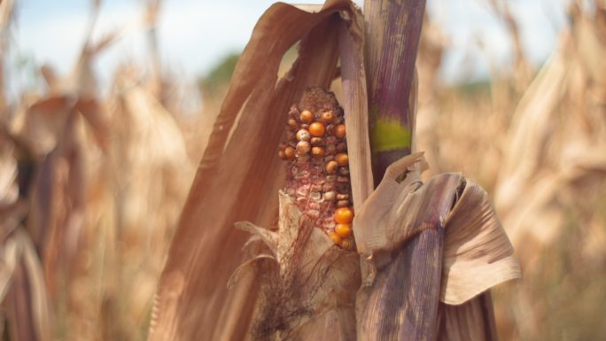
Looking through the camera, the point at (299,263) is about 52.8 centimeters away.
In this image, the depth of the damaged corn cob at (319,164) is roughly 54.1 centimeters.
The Euclidean distance from the damaged corn cob at (319,164) to the tan husk at (458,219) measures 7.8 centimeters.
The distance between the lens and the tan husk at (458,219) is 52.7 centimeters.
The depth at the point at (280,286) is 53.9 centimeters.
The z-distance from the camera to the point at (357,179) is 52.1 centimeters.
